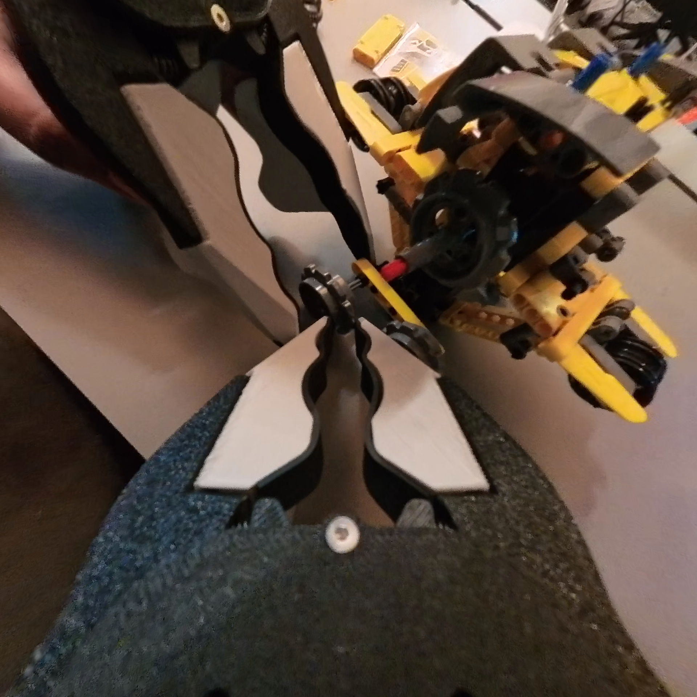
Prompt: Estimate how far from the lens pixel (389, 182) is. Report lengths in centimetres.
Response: 14.4 cm

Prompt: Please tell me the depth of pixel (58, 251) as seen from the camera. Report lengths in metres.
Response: 0.148 m

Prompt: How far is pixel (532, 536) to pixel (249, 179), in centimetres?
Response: 22.8 cm

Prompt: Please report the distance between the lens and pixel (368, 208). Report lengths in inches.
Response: 8.5 in

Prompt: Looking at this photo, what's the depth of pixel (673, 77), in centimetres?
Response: 9.0 cm

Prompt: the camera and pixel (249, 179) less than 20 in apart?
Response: yes

